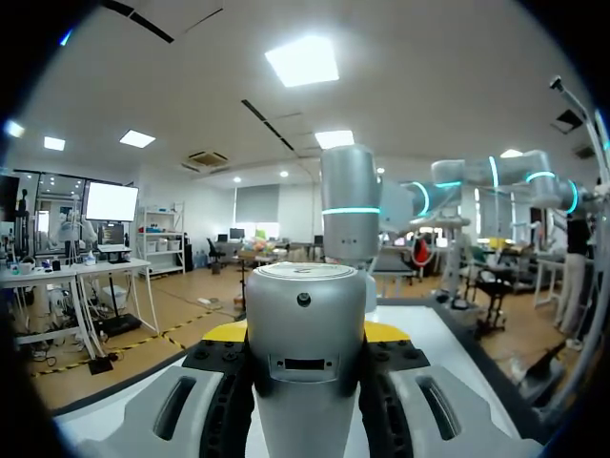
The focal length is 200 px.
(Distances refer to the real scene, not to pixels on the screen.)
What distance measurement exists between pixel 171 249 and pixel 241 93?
3781 mm

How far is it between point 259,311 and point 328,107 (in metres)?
2.74

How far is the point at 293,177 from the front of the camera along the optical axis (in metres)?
5.16

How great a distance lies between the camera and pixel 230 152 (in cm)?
356.2

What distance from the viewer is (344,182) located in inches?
11.99

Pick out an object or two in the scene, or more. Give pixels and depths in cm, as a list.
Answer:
- probe [305,363]: 6.8 cm

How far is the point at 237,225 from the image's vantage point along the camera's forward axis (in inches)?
225.24

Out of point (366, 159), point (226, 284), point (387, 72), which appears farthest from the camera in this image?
point (226, 284)

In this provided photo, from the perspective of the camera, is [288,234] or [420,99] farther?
[288,234]

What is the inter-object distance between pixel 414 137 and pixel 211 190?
5341mm

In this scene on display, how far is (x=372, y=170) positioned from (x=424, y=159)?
427.6 cm

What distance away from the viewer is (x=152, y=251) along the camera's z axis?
340.7 cm

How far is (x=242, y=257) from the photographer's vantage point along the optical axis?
87.65 inches

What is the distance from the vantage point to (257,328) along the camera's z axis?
0.240ft

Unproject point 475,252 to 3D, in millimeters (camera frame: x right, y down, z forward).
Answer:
(2025, 197, 1859)

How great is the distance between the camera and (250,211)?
564.1cm

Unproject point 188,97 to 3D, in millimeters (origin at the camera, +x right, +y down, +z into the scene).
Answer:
(-1465, -1670, 1674)

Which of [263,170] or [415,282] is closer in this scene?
[415,282]
